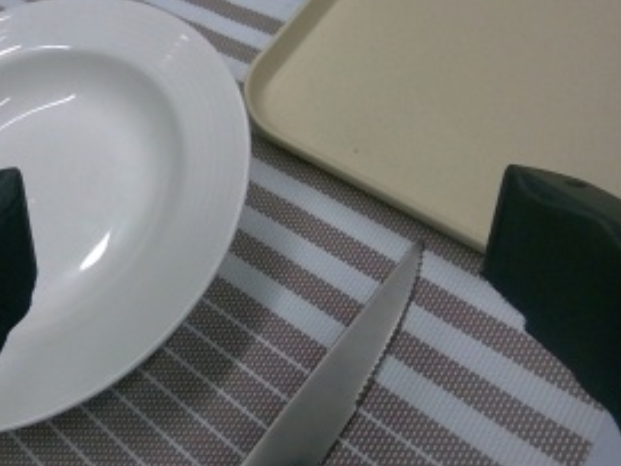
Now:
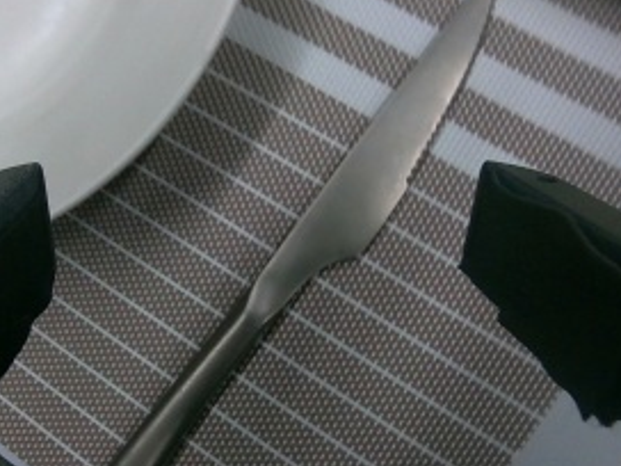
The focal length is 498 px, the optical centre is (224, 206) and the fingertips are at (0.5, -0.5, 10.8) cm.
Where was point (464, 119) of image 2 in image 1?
[402, 355]
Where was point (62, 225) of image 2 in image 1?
[75, 416]
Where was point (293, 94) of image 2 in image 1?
[269, 325]
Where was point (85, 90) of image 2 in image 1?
[111, 308]
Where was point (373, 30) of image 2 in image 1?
[331, 281]
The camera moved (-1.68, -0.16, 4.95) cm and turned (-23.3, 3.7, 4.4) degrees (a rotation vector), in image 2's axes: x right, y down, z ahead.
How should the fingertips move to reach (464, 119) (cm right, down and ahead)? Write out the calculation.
Same point in image 1: (402, 355)
Lens distortion: small
With the camera's turn undone = (402, 355) rotated by (23.3, -3.7, -4.4) degrees = (364, 135)
Disparity in x = 364 − 464 = -100 px
Pixels from centre = 364 − 224 = 140 px
Depth = (focal length × move right − pixels from centre × move ahead) ÷ disparity = (498 × (-1.68) − 140 × 4.95) ÷ (-100) = (-836.64 − 693) ÷ (-100) = -1529.64 ÷ (-100) = 15.3 cm
Right of the camera = (x − centre x) × depth ÷ focal length = (464 − 224) × 15.3 ÷ 498 = 7.4 cm
Down from the camera = (y − centre y) × depth ÷ focal length = (119 − 206) × 15.3 ÷ 498 = -2.7 cm
Offset = (right, down, depth) − fingertips = (7.4, -2.7, 15.3) − (0.5, -0.5, 10.8) = (6.9, -2.2, 4.5) cm
Between the fingers? no
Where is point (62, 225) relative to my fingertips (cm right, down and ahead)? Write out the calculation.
Same point in image 1: (75, 416)
Lens distortion: small, but the parallax is too slight for a reliable depth
Depth by eye ≈ 16.9 cm
Right of the camera = (x − centre x) × depth ÷ focal length = (62 − 224) × 16.9 ÷ 498 = -5.5 cm
Down from the camera = (y − centre y) × depth ÷ focal length = (225 − 206) × 16.9 ÷ 498 = 0.6 cm
Offset = (right, down, depth) − fingertips = (-5.5, 0.6, 16.9) − (0.5, -0.5, 10.8) = (-6.0, 1.1, 6.1) cm
Between the fingers? no
